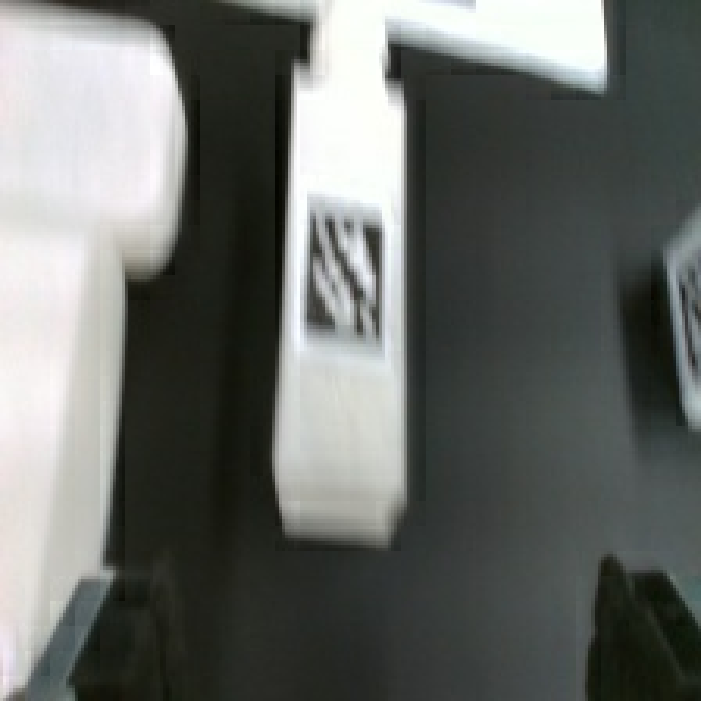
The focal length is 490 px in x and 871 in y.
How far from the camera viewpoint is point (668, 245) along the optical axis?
172 mm

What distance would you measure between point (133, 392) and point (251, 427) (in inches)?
1.38

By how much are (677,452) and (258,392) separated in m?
0.13

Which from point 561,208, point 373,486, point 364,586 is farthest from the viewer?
point 561,208

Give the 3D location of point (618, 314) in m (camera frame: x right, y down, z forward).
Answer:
(0.087, -0.006, 0.165)

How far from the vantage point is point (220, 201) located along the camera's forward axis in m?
0.16

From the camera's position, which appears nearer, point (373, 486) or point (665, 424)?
point (373, 486)

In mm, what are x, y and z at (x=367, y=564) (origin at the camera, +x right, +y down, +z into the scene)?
(3, 36, 142)

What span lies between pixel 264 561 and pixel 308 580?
0.042 feet

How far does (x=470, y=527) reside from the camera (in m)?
0.15

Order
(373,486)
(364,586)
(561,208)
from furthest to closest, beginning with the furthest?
(561,208), (364,586), (373,486)

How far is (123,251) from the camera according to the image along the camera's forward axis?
14.3cm

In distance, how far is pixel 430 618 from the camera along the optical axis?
0.462ft

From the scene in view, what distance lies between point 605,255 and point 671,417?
0.04 m

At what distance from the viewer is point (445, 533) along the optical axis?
146 mm

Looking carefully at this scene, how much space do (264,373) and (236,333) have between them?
0.01 metres

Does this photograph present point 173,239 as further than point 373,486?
Yes

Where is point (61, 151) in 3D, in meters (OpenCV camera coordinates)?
(-0.082, -0.030, 0.138)

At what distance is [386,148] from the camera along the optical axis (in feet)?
0.45

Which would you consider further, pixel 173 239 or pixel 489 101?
pixel 489 101

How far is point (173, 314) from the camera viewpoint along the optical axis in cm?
15.2

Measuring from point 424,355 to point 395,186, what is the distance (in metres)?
0.04

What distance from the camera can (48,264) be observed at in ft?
0.42
